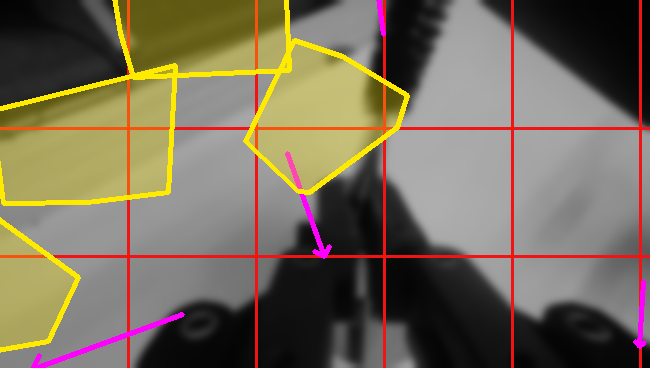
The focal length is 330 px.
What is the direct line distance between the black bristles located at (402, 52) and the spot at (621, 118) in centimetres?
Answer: About 52 cm.
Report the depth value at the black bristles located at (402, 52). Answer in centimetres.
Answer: About 8 cm.
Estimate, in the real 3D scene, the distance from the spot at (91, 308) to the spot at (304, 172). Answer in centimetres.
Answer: About 19 cm.
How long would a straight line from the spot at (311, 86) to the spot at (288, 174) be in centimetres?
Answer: About 11 cm.
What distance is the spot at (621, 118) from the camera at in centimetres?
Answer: About 43 cm.
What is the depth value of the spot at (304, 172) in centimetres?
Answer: About 31 cm.
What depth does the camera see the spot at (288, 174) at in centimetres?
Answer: About 30 cm.
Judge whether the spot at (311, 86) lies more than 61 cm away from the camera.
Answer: No.
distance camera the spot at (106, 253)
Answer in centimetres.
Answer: About 25 cm.
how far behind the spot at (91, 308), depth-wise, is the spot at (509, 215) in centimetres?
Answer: About 10 cm.
